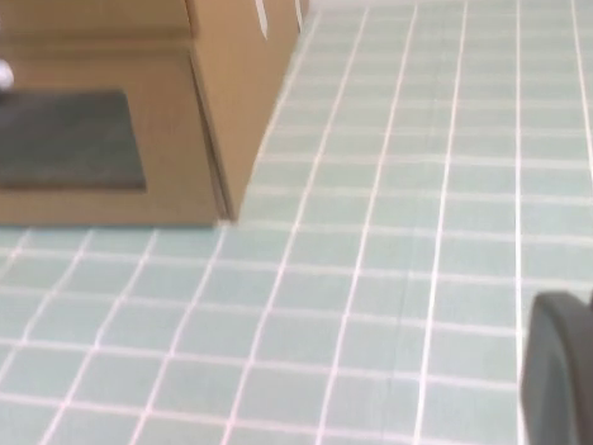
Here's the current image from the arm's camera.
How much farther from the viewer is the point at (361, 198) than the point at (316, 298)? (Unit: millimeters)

71 mm

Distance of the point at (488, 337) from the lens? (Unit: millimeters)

426 mm

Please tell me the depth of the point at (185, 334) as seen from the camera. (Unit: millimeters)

457 mm

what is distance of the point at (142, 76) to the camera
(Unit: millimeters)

460 mm

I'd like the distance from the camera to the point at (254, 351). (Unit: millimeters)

439 mm

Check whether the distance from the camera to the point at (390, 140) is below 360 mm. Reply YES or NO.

NO

